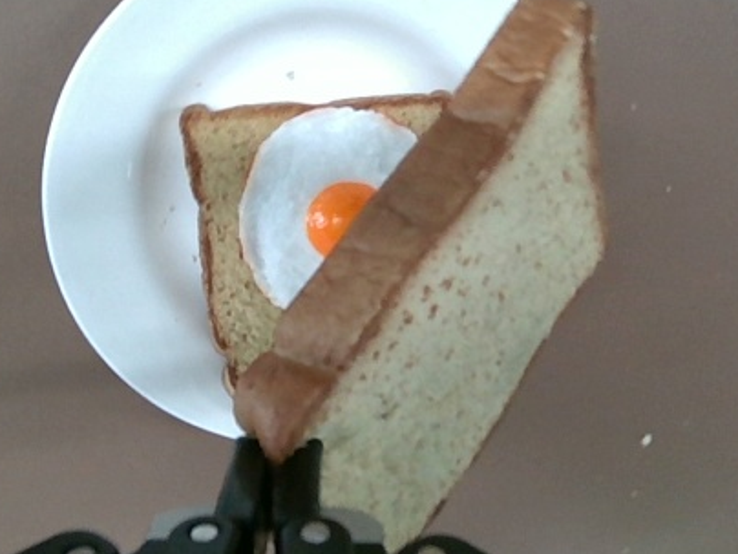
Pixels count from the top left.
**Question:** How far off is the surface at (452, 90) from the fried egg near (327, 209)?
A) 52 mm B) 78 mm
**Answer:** B) 78 mm

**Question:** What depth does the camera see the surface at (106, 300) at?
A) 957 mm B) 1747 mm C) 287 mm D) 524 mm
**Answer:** C) 287 mm

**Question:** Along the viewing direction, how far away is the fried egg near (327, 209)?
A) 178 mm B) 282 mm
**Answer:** B) 282 mm

